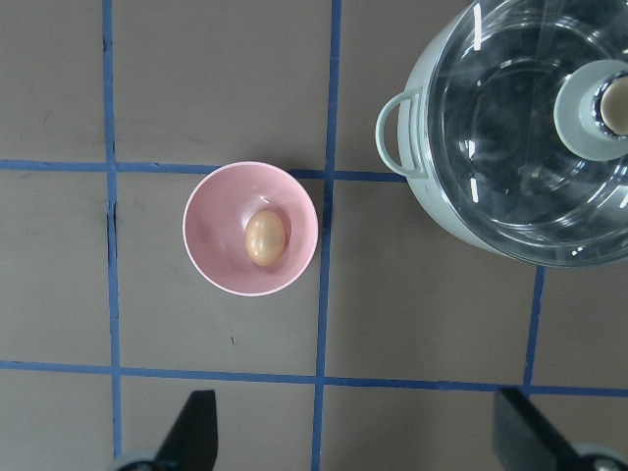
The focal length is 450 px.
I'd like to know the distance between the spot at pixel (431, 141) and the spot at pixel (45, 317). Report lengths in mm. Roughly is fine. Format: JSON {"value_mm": 467}
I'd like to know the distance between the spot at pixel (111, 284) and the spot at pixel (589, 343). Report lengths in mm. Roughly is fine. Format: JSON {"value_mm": 545}
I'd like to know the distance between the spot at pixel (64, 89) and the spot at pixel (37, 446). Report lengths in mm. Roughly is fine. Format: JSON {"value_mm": 424}
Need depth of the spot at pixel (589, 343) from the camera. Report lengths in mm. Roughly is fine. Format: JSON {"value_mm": 511}
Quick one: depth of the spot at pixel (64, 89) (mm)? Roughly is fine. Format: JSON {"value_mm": 484}
